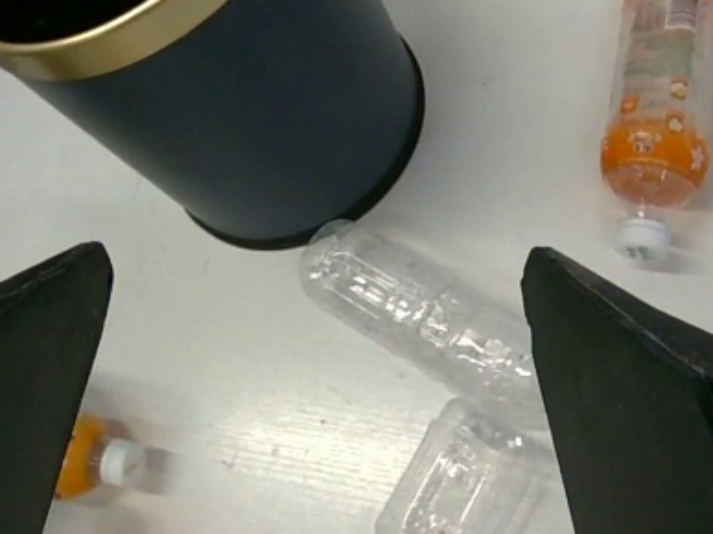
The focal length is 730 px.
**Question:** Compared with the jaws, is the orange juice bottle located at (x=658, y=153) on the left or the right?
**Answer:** right

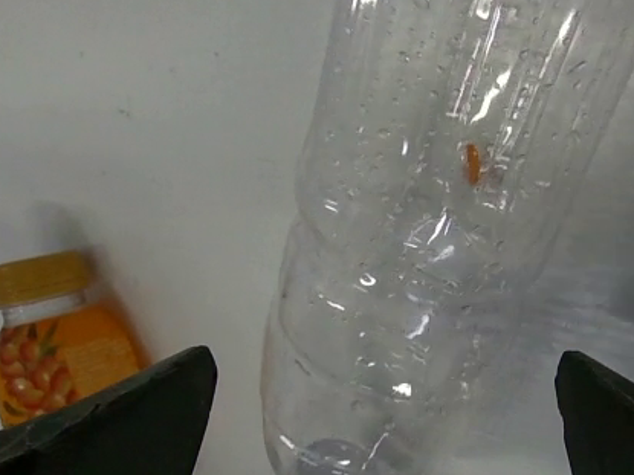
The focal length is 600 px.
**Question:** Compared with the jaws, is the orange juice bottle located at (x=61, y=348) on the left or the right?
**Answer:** left

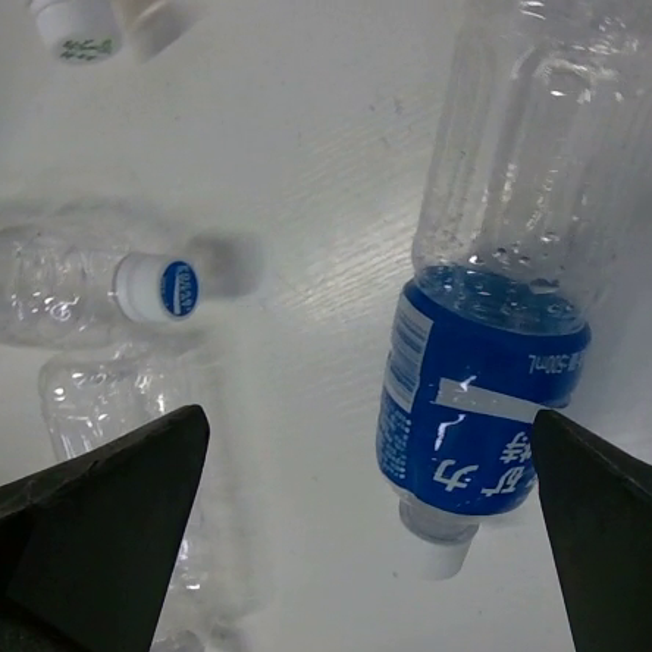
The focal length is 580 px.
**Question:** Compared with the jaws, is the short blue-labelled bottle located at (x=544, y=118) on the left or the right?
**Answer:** right

